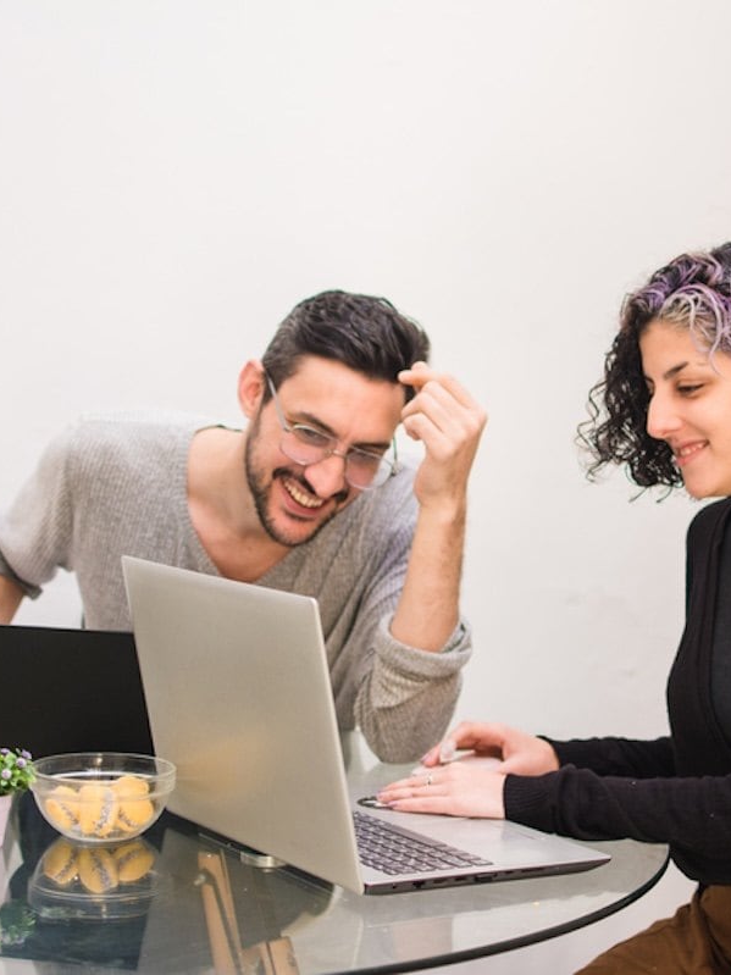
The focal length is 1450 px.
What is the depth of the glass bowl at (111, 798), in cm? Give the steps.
Endpoints: (29, 787), (174, 787)
Real span ~ 15.4 cm
Span in pixels = 174 - 29 = 145 px
Depth = focal length * real span / span in pixels = 1450 * 15.4 / 145 = 154.0 cm
